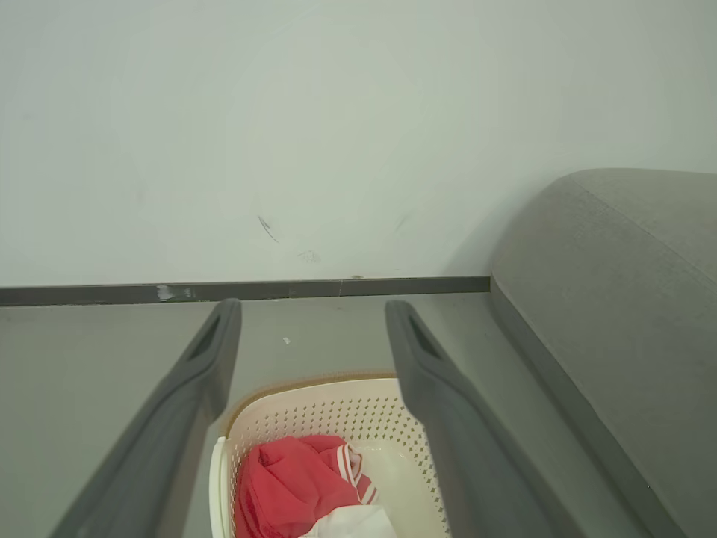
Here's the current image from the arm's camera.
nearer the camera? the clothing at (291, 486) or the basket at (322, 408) The clothing is nearer the lens.
